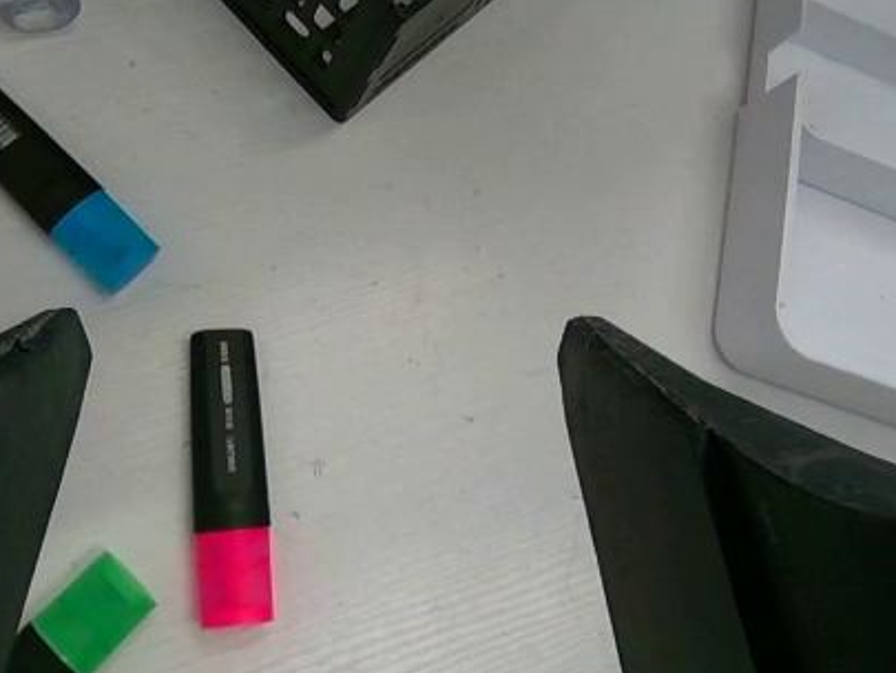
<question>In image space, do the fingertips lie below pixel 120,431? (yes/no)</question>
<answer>No.</answer>
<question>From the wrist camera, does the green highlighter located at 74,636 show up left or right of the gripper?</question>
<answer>Should be left.</answer>
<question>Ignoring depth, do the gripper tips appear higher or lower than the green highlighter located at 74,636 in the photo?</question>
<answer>The gripper tips are higher in the photo.</answer>
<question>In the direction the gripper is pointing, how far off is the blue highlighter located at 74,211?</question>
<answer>I'd say 128 mm.</answer>
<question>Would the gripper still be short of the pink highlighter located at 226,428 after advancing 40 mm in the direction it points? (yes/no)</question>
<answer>yes</answer>
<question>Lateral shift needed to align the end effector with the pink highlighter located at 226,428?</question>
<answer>Best guess: 40 mm to the left.</answer>
